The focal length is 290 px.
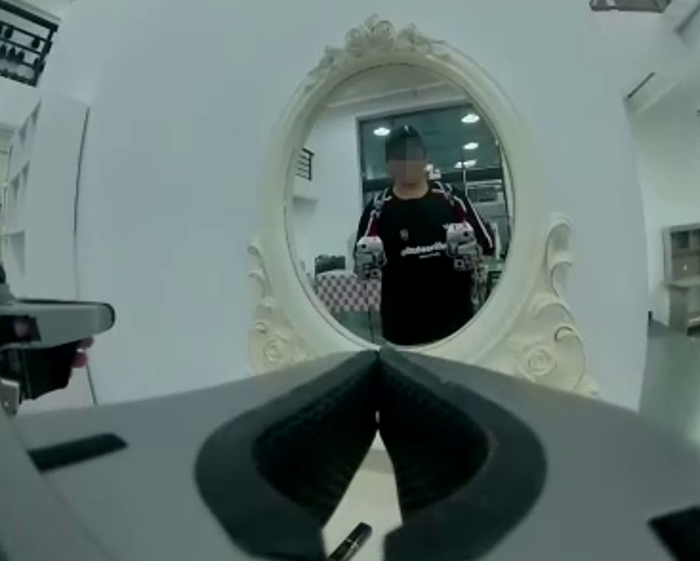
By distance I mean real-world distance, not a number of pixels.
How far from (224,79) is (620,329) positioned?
3.473 ft

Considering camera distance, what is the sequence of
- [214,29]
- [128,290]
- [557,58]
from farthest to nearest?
[128,290]
[214,29]
[557,58]

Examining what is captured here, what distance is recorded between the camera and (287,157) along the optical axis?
566mm

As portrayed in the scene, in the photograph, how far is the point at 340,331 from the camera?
0.600 meters

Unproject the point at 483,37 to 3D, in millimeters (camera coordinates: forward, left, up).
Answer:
(382, -251, 449)

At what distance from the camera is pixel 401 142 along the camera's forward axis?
1.687ft

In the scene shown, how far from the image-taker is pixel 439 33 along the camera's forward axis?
406 millimetres

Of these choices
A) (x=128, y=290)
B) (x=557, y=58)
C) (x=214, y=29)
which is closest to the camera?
(x=557, y=58)

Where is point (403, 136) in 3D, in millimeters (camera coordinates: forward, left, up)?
(510, -104, 281)

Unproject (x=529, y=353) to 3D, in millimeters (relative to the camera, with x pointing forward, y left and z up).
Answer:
(431, -289, -133)

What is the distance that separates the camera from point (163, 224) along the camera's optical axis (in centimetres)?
78.9

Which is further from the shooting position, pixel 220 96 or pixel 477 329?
pixel 220 96

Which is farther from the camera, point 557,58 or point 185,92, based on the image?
point 185,92

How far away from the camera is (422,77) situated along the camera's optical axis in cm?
45.2

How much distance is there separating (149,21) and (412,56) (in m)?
1.292

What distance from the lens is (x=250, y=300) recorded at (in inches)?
26.72

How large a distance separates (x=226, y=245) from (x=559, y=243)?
2.291 feet

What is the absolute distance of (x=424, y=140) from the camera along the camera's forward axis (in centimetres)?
49.4

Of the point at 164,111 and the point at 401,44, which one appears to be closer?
the point at 401,44

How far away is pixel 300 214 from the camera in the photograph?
0.613 meters

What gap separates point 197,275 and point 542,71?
0.923 m

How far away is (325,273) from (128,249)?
78.4 centimetres

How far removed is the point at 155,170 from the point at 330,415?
39.61 inches
